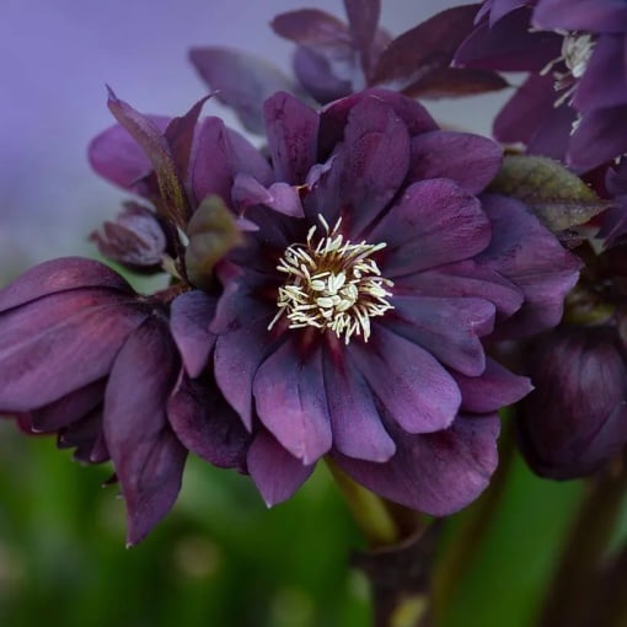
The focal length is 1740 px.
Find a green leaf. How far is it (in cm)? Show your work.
Location: (548, 191)
Endpoints: (502, 169), (599, 213)
Size in the image = √((599 − 502)² + (213 − 169)²) = 107 px
Real size ≈ 1.8 cm
Distance from the camera = focal length × real size / size in the image = 1740 × 1.8 / 107 = 29.3 cm
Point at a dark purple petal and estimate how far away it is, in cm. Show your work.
Location: (145, 425)
Endpoints: (143, 536), (145, 322)
Size in the image = √((145 − 143)² + (536 − 322)²) = 214 px
Real size ≈ 3.3 cm
Distance from the camera = focal length × real size / size in the image = 1740 × 3.3 / 214 = 26.8 cm
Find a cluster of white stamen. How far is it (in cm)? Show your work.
Location: (332, 284)
Endpoints: (279, 262), (390, 309)
Size in the image = √((390 − 279)² + (309 − 262)²) = 121 px
Real size ≈ 2.0 cm
Distance from the camera = focal length × real size / size in the image = 1740 × 2.0 / 121 = 28.8 cm
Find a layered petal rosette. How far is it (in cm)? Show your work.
Location: (378, 300)
Endpoints: (378, 492), (381, 90)
Size in the image = √((381 − 378)² + (492 − 90)²) = 402 px
Real size ≈ 6.7 cm
Distance from the camera = focal length × real size / size in the image = 1740 × 6.7 / 402 = 29.0 cm
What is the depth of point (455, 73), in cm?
31.5
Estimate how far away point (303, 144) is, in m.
0.286
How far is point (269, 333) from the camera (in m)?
0.289
